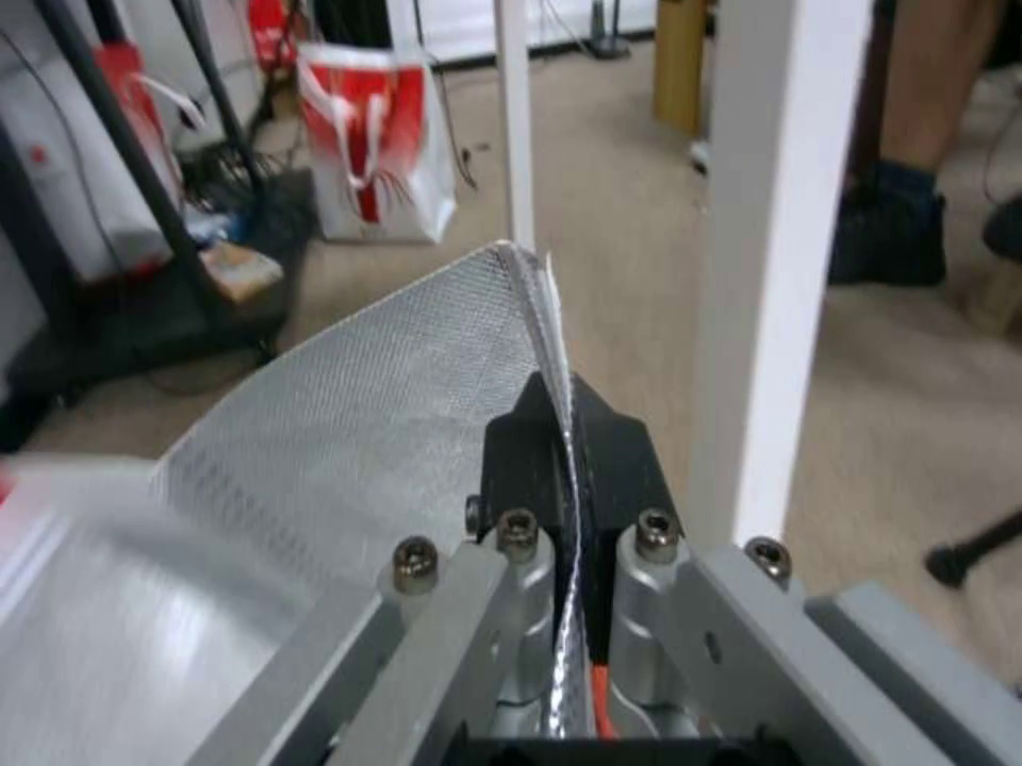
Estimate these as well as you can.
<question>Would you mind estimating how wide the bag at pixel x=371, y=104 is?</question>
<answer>30.6 centimetres.</answer>
